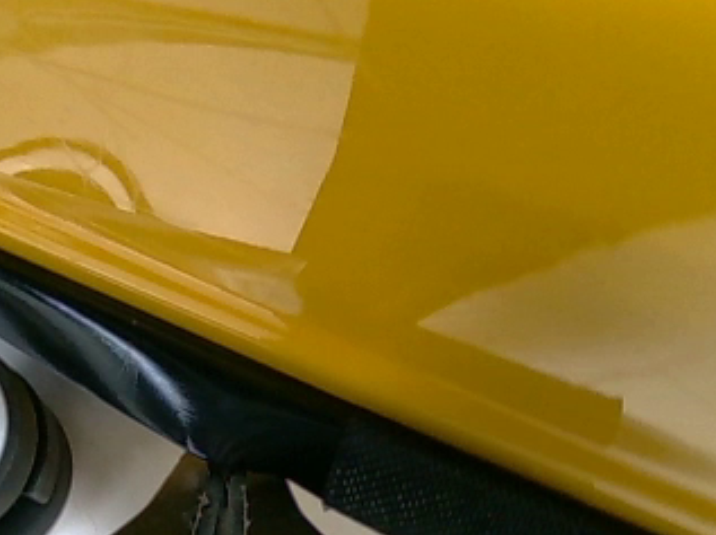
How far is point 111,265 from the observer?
0.360 ft

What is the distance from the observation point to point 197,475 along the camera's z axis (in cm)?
11.7

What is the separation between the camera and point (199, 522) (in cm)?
10.0

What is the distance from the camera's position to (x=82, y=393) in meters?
0.25

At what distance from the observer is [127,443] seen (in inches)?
9.55

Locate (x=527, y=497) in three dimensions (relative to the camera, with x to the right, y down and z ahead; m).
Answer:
(0.021, 0.028, 0.108)

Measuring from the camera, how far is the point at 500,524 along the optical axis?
4.30 inches

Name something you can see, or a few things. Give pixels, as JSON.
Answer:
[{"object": "yellow shell", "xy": [565, 143]}]

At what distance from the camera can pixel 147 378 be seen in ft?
0.38

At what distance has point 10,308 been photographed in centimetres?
12.1

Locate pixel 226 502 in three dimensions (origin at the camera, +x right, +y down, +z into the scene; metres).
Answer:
(-0.017, 0.030, 0.109)
